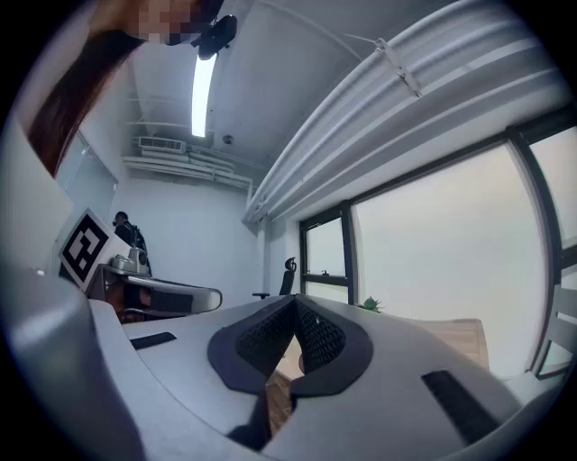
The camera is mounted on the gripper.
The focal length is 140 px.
- Is point (318, 266) out past 91 cm from the camera?
- Yes
- What's the distance from my viewpoint to point (249, 107)? Reply in plain English.
- The distance from the camera to point (249, 107) comes out to 159 cm.
- Which sits closer to the camera, point (322, 288) or point (316, 109), in this frame? Reply in plain English.
- Point (322, 288) and point (316, 109) differ in depth, and the closer of them is point (316, 109).
- the depth at point (355, 154)? Reply in plain English.
- The image puts point (355, 154) at a depth of 108 cm.
- how far away is point (320, 203) from the camera in this shot
Reply in plain English.
- The image puts point (320, 203) at a depth of 156 cm.
- Please compute the straight-line distance between point (322, 288) and point (316, 109). Reply in plain English.
- Measured point to point, point (322, 288) and point (316, 109) are 187 cm apart.
- What is the direct line distance between point (249, 107) and point (274, 207)? Reply in plain English.
- The direct distance between point (249, 107) and point (274, 207) works out to 165 cm.
- What distance is there between point (355, 154) and point (318, 266)? Reply in plain English.
- Going straight from point (355, 154) to point (318, 266) covers 144 cm.
